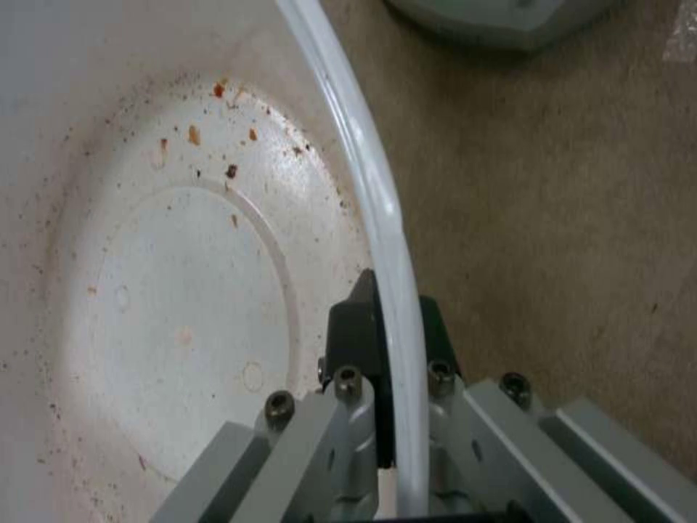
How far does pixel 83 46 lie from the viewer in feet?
0.540

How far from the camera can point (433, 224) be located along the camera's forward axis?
0.698 m

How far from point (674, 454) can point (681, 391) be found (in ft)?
0.252

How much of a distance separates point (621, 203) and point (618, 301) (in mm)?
122

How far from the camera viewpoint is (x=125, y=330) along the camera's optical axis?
194mm

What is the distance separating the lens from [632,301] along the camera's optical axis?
0.577 m

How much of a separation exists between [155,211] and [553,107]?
65.8 cm

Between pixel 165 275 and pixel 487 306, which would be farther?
pixel 487 306

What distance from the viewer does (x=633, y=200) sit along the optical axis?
0.580 meters

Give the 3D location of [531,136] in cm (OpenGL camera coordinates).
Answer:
(32.7, 17.1, -63.1)

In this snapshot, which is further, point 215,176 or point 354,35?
point 354,35

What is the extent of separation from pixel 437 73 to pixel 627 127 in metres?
0.325

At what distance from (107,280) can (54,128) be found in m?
0.063

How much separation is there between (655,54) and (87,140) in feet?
2.475

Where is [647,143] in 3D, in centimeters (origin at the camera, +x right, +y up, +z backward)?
(48.1, 14.6, -56.7)

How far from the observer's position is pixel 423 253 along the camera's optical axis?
0.707 metres

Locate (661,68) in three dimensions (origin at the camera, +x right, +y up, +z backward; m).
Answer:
(0.493, 0.232, -0.555)

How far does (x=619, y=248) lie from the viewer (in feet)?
1.929

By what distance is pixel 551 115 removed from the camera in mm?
619

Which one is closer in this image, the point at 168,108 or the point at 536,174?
the point at 168,108

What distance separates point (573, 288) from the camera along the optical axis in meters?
0.615
